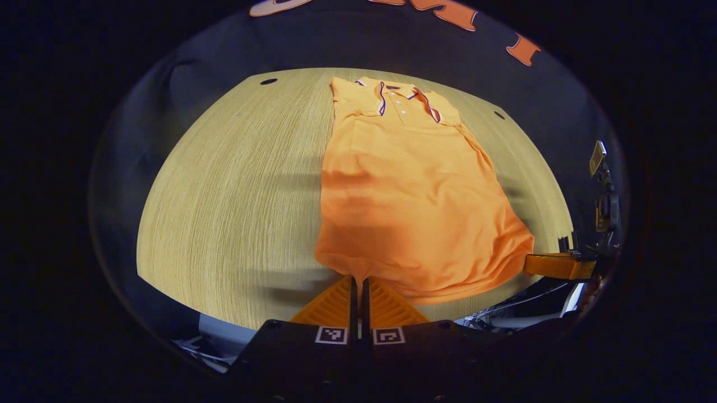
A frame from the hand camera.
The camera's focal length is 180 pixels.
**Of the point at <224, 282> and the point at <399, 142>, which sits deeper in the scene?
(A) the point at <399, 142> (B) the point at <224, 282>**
A

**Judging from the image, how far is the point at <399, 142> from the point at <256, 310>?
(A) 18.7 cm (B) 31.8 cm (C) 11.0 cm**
B

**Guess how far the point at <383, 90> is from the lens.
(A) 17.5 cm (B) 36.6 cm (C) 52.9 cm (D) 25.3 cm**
B

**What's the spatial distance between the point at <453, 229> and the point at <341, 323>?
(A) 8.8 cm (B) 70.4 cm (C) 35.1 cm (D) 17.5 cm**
D

